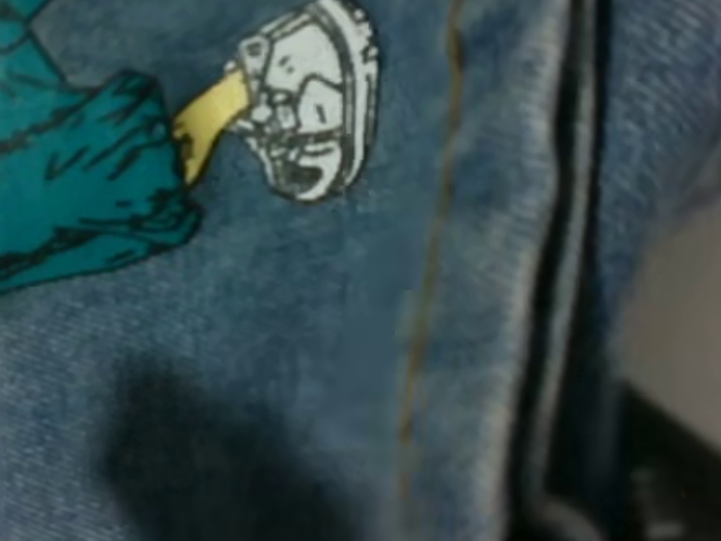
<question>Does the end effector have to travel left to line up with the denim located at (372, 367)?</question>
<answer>No</answer>
